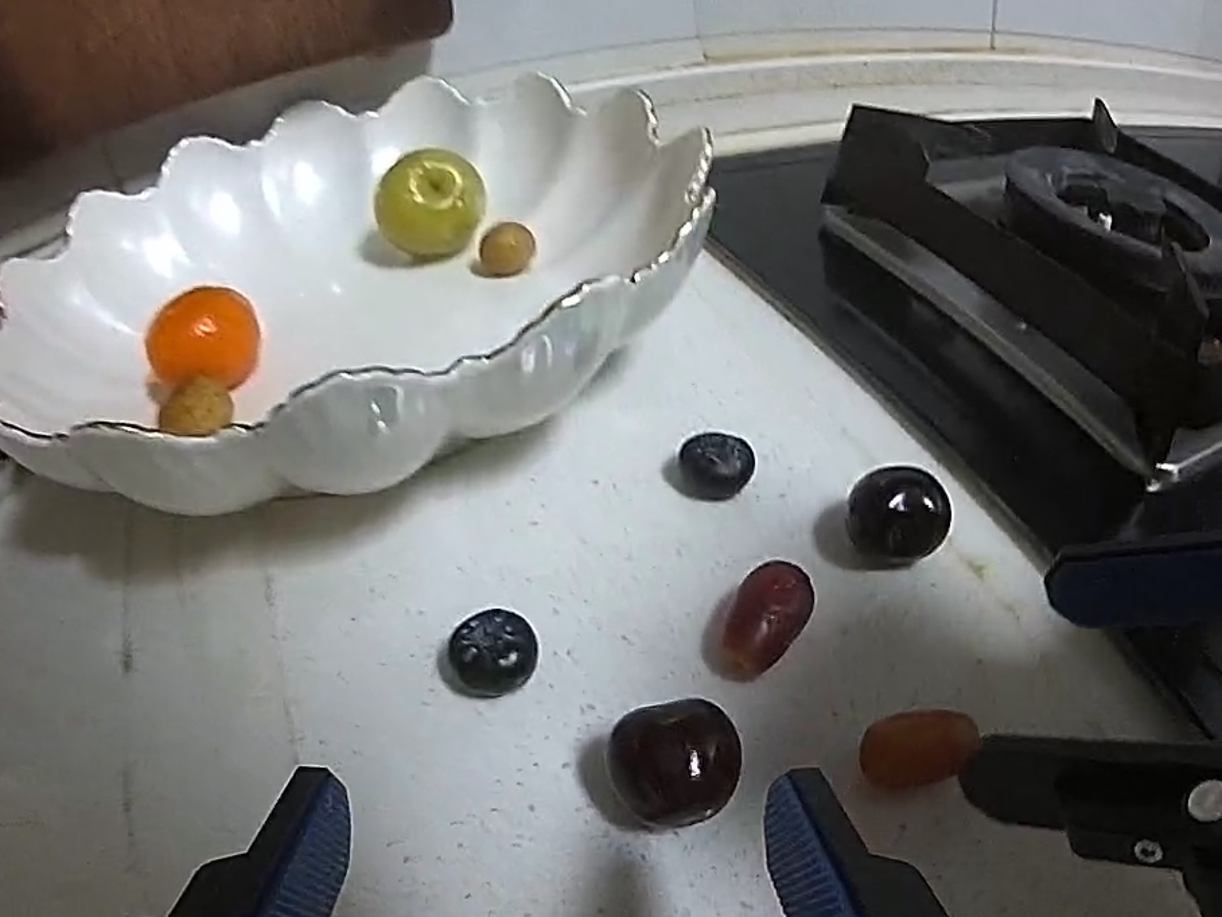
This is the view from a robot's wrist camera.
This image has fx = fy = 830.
Judging sizes from this photo as if everything were the same distance away, would you overestimate or underestimate the size of the green apple relative to the dark cherry at (677, 760)?
Options: underestimate | overestimate
underestimate
If the green apple rolls and bumps the dark cherry at (677, 760), does the dark cherry at (677, 760) get pushed right or left as the camera sees it?
Options: right | left
right
The gripper is over the dark cherry at (677, 760) and must go to the green apple. Which way across the image should it move, left or right?
Options: right | left
left
With y measured upward from the image's bottom edge, is the y of the dark cherry at (677, 760) greater than the y of the green apple?
Options: no | yes
no
